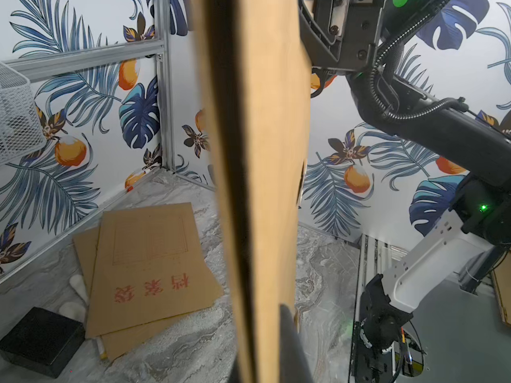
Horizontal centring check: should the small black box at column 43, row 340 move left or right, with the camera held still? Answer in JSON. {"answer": "right"}
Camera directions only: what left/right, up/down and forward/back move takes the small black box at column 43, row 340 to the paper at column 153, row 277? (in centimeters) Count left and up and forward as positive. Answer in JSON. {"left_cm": -11.5, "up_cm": 4.0, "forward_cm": 16.3}
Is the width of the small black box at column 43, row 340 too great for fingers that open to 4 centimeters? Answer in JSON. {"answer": true}
